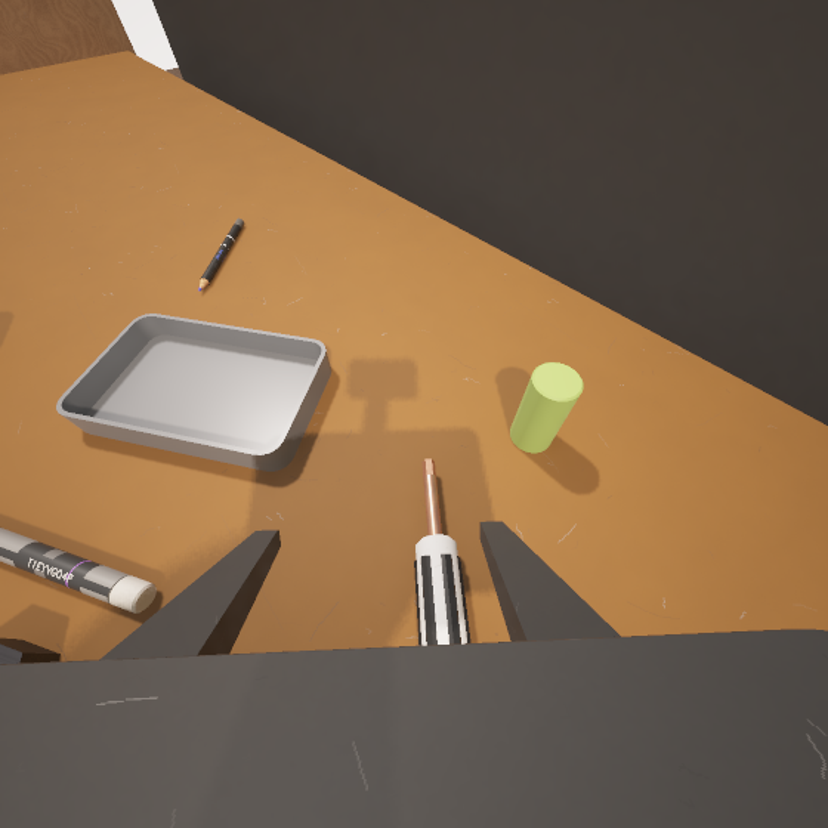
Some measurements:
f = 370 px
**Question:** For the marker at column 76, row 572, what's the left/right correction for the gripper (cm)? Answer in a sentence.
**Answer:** Relative to the jaws, the side-to-side position of the marker at column 76, row 572 is 15.1 centimetres left.

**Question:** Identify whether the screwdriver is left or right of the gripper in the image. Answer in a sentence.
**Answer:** To grasp the screwdriver, the jaws have to slide right.

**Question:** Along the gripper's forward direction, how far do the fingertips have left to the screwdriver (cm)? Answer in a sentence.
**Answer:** Along the gripper's pointing direction, the screwdriver lies ahead of the fingertips by 4.3 centimetres.

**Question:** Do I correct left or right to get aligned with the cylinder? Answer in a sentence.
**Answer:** Aligning the TCP with the cylinder requires a shift to the right.

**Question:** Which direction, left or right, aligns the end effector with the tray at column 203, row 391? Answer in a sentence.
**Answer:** For alignment with the tray, the direction of travel is left.

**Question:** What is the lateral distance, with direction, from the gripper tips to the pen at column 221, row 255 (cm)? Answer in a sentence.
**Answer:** The TCP must translate sideways to align with the pen at column 221, row 255, by 15.9 centimetres left.

